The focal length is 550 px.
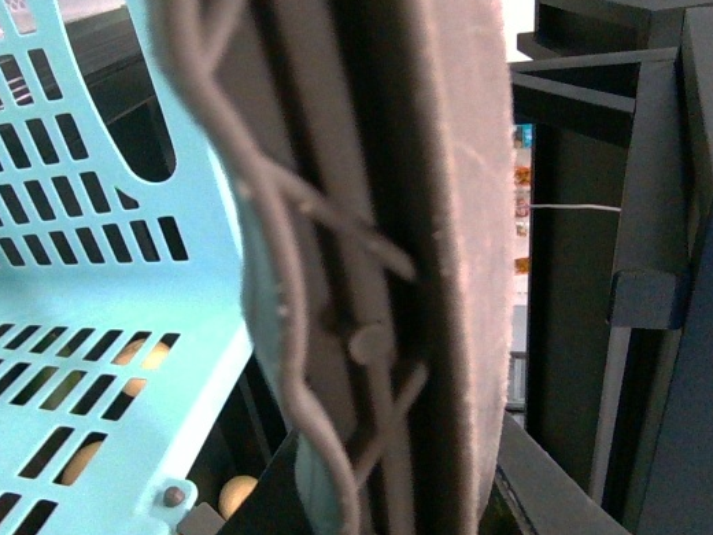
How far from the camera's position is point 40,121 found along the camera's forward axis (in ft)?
0.814

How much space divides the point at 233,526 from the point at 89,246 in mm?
260

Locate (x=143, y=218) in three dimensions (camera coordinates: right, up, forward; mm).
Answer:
(-107, 24, 269)

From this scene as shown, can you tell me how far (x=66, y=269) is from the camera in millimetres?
292

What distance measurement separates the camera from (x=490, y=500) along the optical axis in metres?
0.072

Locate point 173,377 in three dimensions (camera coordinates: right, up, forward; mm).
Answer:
(-81, -49, 240)

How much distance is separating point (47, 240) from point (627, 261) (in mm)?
292

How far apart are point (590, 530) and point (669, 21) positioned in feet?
2.316

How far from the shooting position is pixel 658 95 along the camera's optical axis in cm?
45.5

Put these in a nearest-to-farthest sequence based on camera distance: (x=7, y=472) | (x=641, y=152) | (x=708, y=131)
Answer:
(x=7, y=472) < (x=708, y=131) < (x=641, y=152)

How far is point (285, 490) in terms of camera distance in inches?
2.77

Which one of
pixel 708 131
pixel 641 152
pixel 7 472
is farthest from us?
pixel 641 152

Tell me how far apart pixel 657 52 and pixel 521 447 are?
0.616 metres

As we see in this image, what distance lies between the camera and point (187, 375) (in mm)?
241

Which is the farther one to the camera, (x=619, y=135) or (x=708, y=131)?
(x=619, y=135)

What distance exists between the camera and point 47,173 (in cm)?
26.1

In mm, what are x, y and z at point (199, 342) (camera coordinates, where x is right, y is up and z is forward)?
(-75, -36, 259)

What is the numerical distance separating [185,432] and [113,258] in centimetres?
11.6

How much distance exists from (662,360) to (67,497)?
10.79 inches

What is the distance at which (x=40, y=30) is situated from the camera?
8.90 inches

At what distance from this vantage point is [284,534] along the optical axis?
6.4 centimetres

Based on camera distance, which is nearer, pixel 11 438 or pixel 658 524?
pixel 11 438

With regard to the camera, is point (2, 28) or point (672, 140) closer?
point (2, 28)
